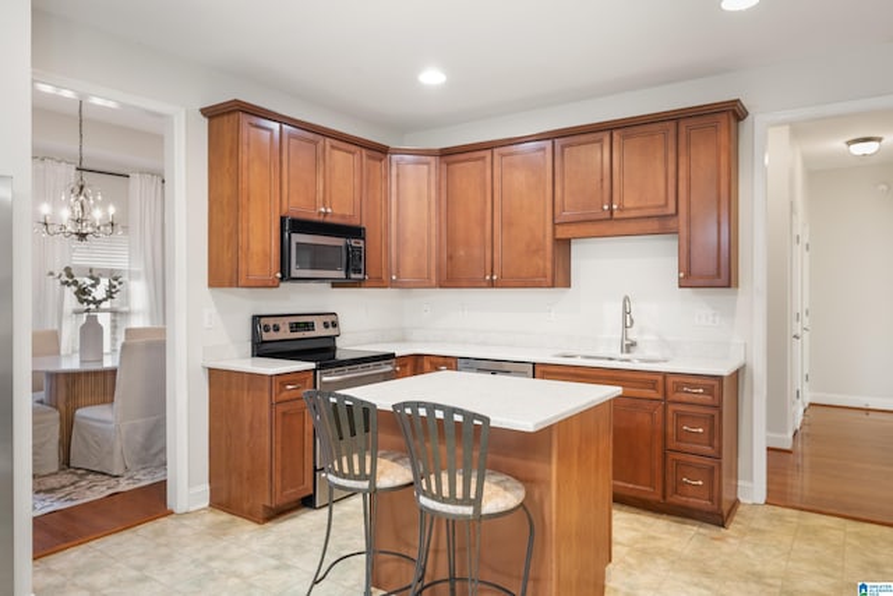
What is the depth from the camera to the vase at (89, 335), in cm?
459.8
